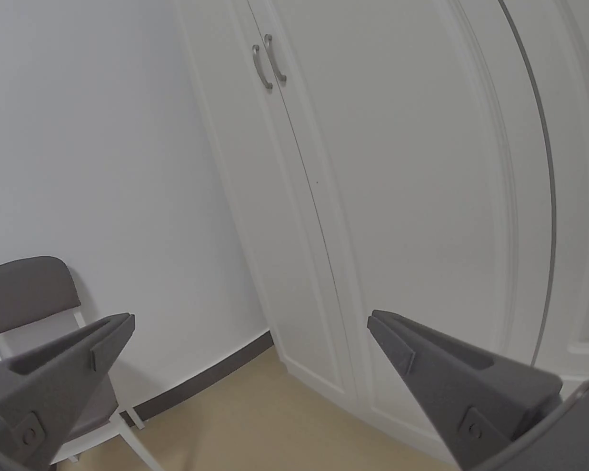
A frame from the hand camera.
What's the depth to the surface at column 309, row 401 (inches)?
Approximately 34.1 in.
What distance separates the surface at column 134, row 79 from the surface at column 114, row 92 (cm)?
Just about 10.1 cm.
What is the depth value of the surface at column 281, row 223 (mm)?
Estimated at 626 mm.
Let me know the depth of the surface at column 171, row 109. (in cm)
82.6 cm.
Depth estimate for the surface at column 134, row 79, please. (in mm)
Estimated at 704 mm.
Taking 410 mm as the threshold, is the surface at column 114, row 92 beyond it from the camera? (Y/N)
Y.
